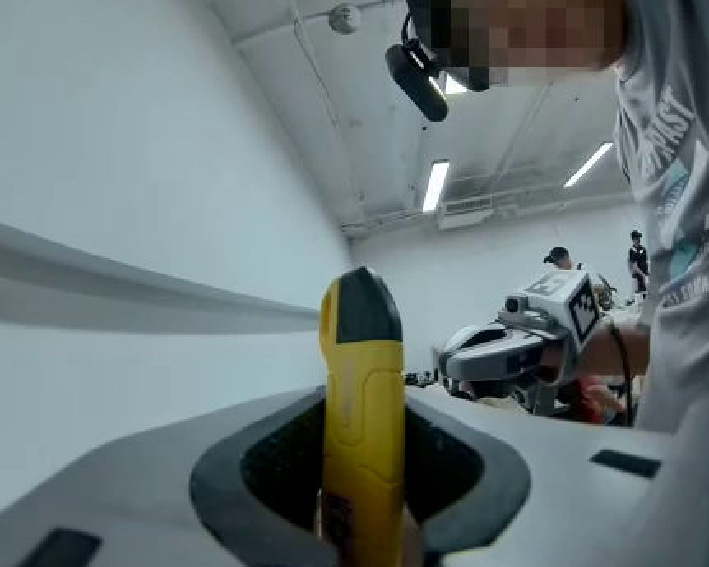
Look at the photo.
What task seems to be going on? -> A person seems to be using hand-held grippers to pick up or move a handheld tool.
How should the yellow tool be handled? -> Grip it firmly by its body and keep clear of its ends in case there is a blade.
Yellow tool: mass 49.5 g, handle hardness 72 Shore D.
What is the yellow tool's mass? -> 49.5 g
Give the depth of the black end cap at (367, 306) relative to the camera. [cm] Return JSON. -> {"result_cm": 10}
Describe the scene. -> A yellow and black tool stands upright in the gripper close to the camera, with a person in a grey printed T-shirt leaning in on the right. A second device with black-and-white square markers is on the person's arm. Behind them is a white room with ceiling lights and other people in the background.
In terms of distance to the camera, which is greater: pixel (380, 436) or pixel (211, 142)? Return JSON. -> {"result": "pixel (211, 142)"}
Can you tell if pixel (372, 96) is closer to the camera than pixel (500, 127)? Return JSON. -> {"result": true}
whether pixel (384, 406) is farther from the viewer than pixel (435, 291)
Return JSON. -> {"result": false}
